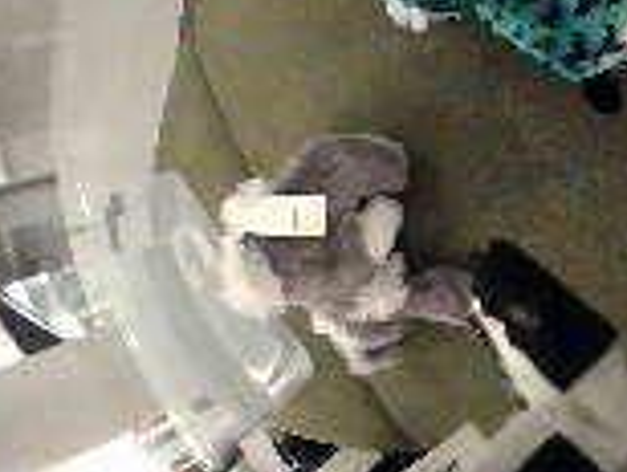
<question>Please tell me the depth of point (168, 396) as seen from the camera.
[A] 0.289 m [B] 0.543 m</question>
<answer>A</answer>
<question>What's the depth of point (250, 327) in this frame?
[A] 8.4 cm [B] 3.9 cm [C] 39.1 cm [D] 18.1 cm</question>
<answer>C</answer>
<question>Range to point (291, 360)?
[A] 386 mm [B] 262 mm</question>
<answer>A</answer>
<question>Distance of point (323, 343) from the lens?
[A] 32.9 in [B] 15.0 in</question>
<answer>B</answer>
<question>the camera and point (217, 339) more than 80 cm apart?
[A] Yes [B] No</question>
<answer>B</answer>
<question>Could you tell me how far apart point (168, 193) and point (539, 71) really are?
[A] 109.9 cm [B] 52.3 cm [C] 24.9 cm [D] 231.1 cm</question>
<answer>B</answer>
